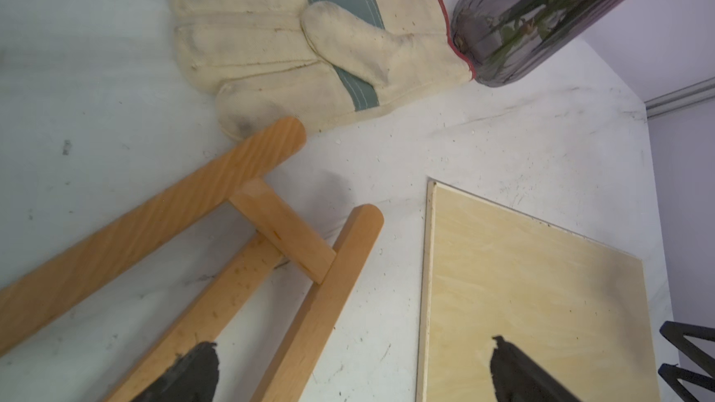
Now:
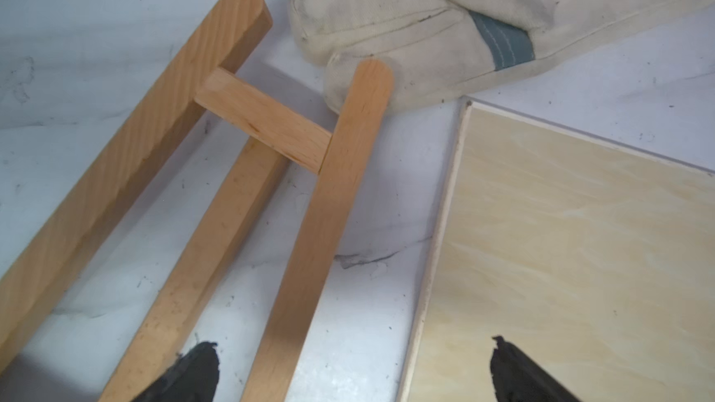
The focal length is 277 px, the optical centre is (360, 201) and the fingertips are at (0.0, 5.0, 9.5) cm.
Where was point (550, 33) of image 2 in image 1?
[387, 89]
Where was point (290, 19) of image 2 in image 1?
[176, 49]
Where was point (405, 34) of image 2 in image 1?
[287, 76]
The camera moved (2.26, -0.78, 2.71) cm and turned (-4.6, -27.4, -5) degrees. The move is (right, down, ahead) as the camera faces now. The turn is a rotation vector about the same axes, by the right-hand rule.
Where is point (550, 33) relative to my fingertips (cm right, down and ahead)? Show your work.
In image 1: (387, 89)
Lens distortion: small
With the camera's turn undone = (387, 89) rotated by (4.6, 27.4, 5) degrees = (559, 46)
Shift in y = 46 - 33 = 13 px
Pixels from centre = 46 - 201 = -155 px
Depth = (focal length · move down - pixels from centre · move ahead) / shift = (277 · (-0.78) - (-155) · 2.71) / 13 = (-216.06 - (-420.05)) / 13 = 203.99 / 13 = 15.7 cm
Right of the camera ≈ 10.8 cm
Down from the camera ≈ -8.9 cm
From the fingertips = (right, down, depth) - fingertips = (10.8, -8.9, 15.7) - (0.0, 5.0, 9.5) = (10.8, -13.9, 6.2) cm
Between the fingers? no
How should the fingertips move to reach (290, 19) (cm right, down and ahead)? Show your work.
In image 1: (176, 49)
Lens distortion: small
With the camera's turn undone = (176, 49) rotated by (4.6, 27.4, 5) degrees = (338, 37)
Shift in x = 338 - 290 = 48 px
Pixels from centre = 338 - 360 = -22 px
Depth = (focal length · move right - pixels from centre · move ahead) / shift = (277 · 2.26 - (-22) · 2.71) / 48 = (626.02 - (-59.62)) / 48 = 685.64 / 48 = 14.3 cm
Right of the camera ≈ -3.6 cm
Down from the camera ≈ -8.8 cm
From the fingertips = (right, down, depth) - fingertips = (-3.6, -8.8, 14.3) - (0.0, 5.0, 9.5) = (-3.6, -13.8, 4.8) cm
Between the fingers? no
